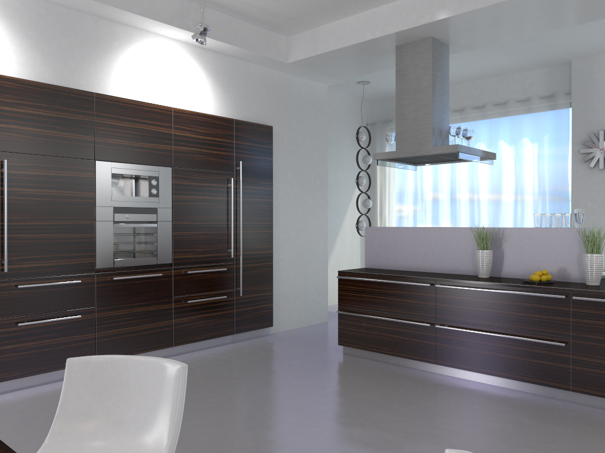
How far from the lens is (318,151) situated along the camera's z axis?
696 centimetres

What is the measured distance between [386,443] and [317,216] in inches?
159

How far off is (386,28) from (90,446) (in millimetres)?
4543

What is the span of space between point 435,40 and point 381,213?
4126 millimetres

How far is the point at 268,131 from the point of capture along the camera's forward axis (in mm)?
6194

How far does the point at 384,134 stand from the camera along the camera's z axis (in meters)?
9.01

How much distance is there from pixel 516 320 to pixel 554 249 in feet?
2.43

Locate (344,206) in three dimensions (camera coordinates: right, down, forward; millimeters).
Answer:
(708, -332, 8785)

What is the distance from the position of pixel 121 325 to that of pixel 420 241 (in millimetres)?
2977

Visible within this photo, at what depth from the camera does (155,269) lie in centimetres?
508

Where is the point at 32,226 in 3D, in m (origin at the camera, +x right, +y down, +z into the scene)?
(-2.19, 0.00, 4.24)

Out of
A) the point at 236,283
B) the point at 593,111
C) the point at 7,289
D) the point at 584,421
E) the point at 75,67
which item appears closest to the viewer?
the point at 584,421

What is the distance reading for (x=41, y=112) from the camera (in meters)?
4.29

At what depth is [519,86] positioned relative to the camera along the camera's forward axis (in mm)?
7541

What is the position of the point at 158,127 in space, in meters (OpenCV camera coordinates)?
(-1.40, -0.97, 5.10)

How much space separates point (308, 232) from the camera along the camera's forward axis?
6.81 m

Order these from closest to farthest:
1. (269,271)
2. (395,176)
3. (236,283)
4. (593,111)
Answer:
(236,283) < (269,271) < (593,111) < (395,176)

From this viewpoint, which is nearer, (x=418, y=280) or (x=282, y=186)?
(x=418, y=280)

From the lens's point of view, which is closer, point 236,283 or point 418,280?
point 418,280

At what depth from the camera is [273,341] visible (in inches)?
233

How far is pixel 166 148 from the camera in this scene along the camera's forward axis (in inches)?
203

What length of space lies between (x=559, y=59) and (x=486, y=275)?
12.8 feet

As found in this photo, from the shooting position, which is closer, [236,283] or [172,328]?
[172,328]
